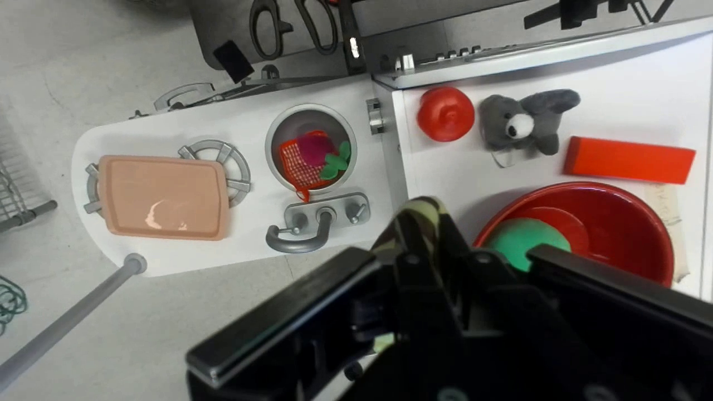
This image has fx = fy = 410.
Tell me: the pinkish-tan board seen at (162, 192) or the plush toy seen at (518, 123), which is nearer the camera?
plush toy
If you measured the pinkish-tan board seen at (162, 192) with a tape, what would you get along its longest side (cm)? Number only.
23.1
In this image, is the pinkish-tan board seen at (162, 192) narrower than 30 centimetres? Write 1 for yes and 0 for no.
1
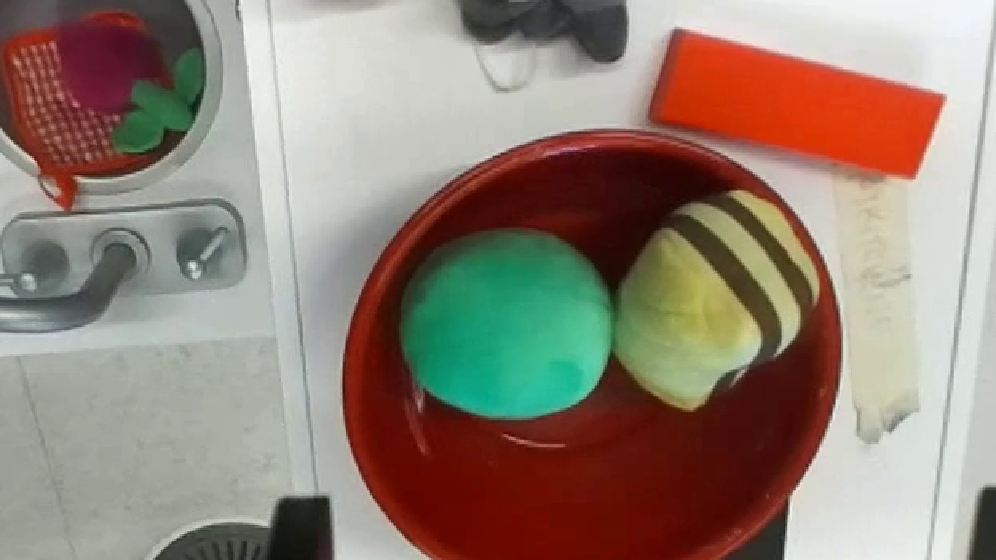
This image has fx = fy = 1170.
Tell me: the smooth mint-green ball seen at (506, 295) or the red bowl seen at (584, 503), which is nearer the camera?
smooth mint-green ball
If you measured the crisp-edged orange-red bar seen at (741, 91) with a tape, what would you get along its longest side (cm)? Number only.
9.3
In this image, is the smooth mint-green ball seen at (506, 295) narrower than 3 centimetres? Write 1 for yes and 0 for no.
0
